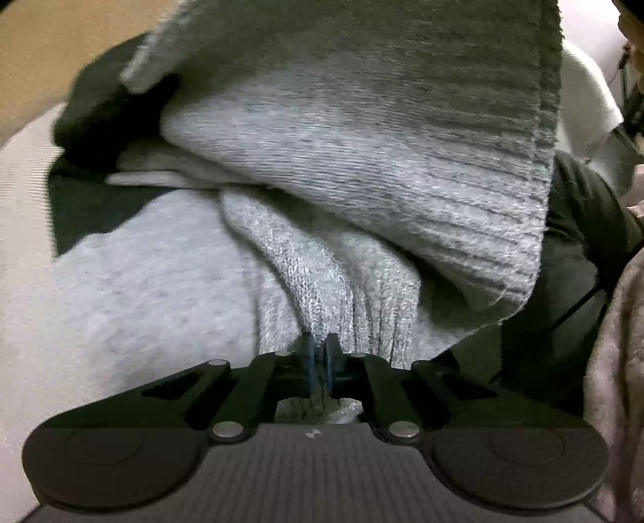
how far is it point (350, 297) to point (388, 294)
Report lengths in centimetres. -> Around 2.1 centimetres.
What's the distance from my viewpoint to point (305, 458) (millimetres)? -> Around 56 millimetres.
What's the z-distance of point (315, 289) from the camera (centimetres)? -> Around 15.8 centimetres.
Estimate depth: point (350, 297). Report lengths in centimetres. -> Around 16.2 centimetres.
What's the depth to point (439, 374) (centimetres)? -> Around 9.2 centimetres.
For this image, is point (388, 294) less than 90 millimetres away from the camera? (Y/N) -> N.
